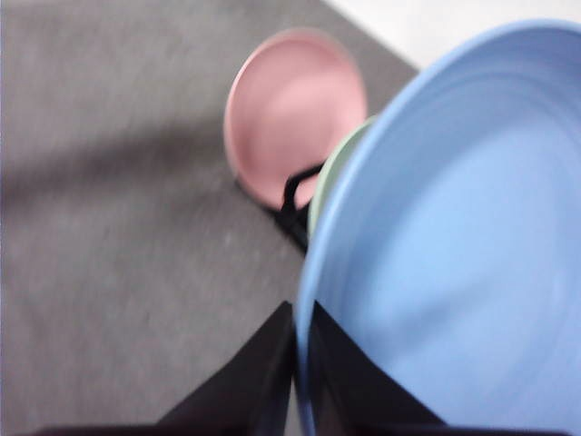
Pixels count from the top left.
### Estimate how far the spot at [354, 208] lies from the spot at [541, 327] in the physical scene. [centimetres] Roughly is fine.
10

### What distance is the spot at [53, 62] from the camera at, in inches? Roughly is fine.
23

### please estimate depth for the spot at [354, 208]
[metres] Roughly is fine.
0.13

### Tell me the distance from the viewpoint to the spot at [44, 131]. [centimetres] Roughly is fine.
52

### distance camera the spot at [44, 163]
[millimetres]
484

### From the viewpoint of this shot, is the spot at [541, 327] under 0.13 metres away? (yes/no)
no

